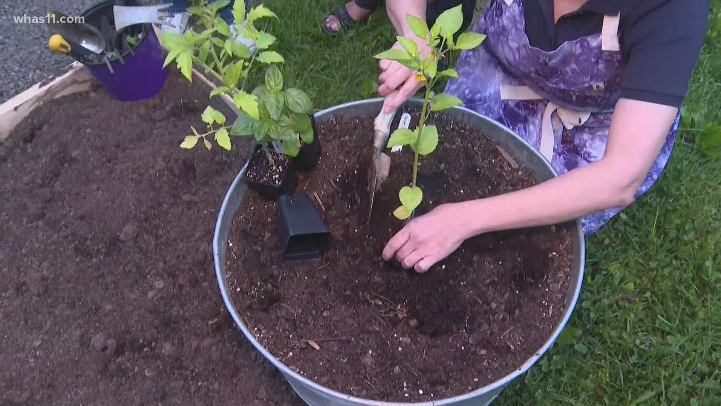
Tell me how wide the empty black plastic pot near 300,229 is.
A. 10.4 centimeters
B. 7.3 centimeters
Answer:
B
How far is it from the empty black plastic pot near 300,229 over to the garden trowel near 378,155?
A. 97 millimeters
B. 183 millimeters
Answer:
B
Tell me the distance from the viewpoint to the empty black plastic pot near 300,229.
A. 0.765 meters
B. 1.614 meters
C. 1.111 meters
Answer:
C
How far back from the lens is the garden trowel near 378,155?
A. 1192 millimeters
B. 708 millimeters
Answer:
A
